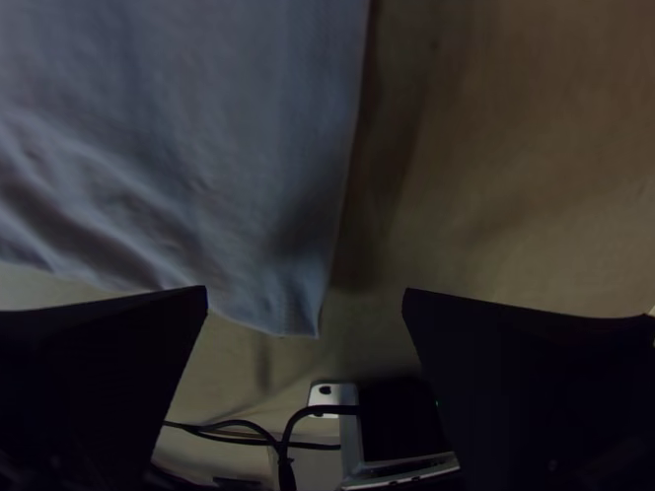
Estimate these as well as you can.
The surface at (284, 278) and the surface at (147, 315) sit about 0.071 m from each other.
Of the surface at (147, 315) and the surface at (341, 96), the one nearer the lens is the surface at (147, 315).
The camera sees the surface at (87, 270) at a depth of 0.129 m.
